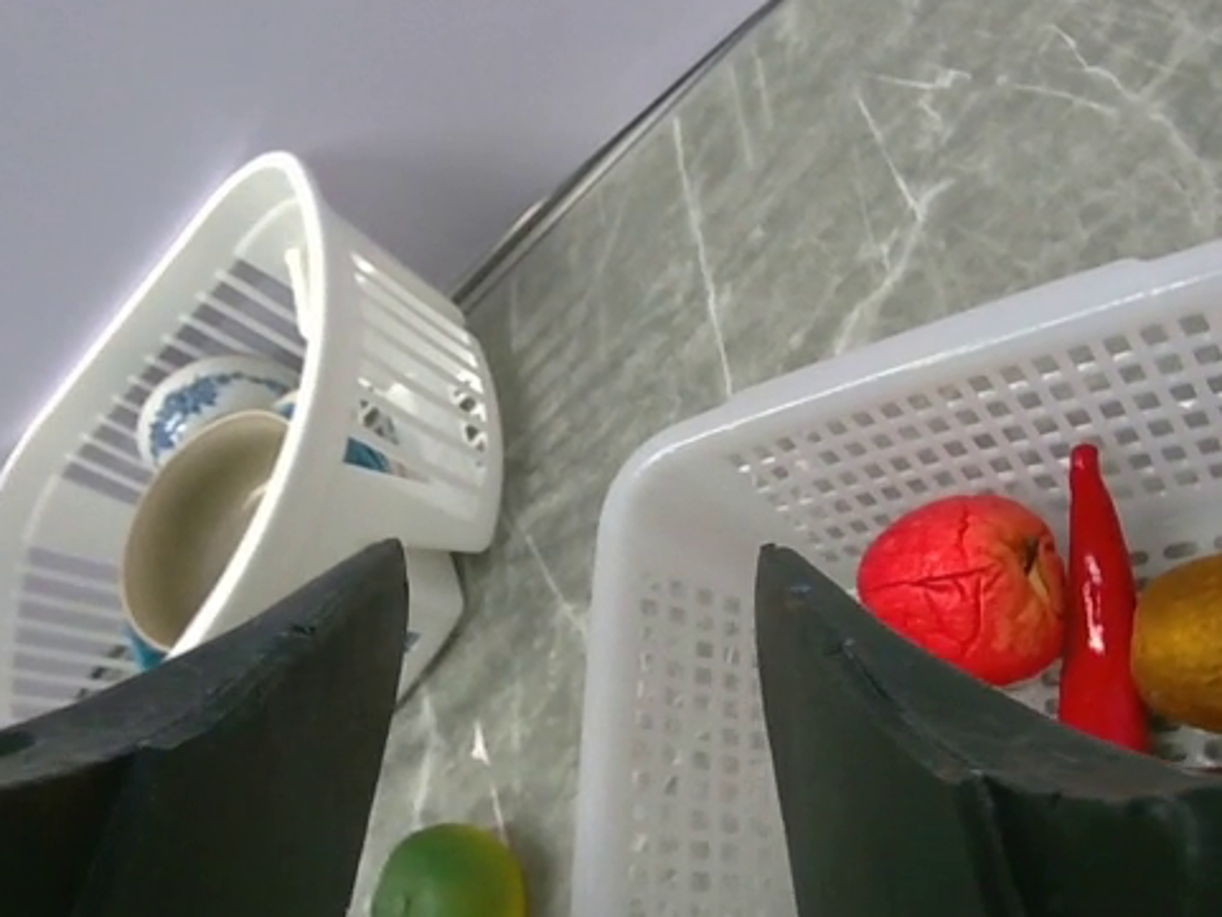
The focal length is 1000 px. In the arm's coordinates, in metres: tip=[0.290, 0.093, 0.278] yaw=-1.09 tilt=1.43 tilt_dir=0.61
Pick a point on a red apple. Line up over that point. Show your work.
Red apple: pixel (961, 582)
Spot straight below the gripper: (1156, 803)
Error right in the image ≈ -0.024 m
Error up in the image ≈ 0.063 m
Image right, in the arm's axes = (cos(yaw), sin(yaw)) = (cos(-1.09), sin(-1.09)) = (0.462, -0.887)
Image up, in the arm's axes = (-sin(yaw), cos(yaw)) = (0.887, 0.462)
Move = error right · image right + error up · image up = -0.024 · (0.462, -0.887) + 0.063 · (0.887, 0.462) = (0.045, 0.050) m
Goal = tip + move = (0.290, 0.093) + (0.045, 0.050) = (0.335, 0.143) m
Length of the move = √(0.045² + 0.050²) = 0.067 m
Lined up before moving (within 0.02 m)? 0.067 ≥ 0.02, so no
